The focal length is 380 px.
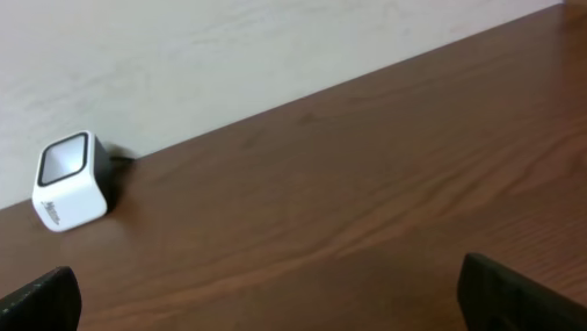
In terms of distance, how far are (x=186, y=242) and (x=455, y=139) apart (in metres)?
0.299

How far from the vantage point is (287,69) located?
22.86 inches

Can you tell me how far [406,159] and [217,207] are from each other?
0.691 feet

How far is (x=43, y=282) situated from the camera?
0.258ft

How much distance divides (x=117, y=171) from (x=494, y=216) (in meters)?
0.516

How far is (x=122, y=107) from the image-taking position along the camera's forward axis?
0.563 metres

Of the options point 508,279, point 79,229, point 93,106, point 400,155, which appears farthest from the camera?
point 93,106

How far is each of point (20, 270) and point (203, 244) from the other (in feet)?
0.827

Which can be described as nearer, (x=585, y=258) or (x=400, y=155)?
(x=585, y=258)

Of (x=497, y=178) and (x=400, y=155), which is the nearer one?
(x=497, y=178)

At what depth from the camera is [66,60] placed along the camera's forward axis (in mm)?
515

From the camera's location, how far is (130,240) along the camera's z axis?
1.374 feet

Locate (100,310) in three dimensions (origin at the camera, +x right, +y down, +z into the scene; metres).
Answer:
(-0.181, 0.136, 0.340)

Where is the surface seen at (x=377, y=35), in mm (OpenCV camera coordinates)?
(127, -198, 580)

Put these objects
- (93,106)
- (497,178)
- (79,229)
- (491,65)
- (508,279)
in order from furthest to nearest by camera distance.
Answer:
(93,106)
(491,65)
(79,229)
(497,178)
(508,279)

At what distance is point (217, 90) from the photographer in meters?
0.576

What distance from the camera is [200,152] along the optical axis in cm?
55.0

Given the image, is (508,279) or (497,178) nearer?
(508,279)

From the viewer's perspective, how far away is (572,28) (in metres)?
0.529

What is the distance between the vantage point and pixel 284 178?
43.2 centimetres

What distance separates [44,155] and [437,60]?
23.06 inches

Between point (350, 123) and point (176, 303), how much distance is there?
0.299 metres

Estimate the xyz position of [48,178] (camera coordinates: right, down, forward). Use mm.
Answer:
(-325, 17, 471)
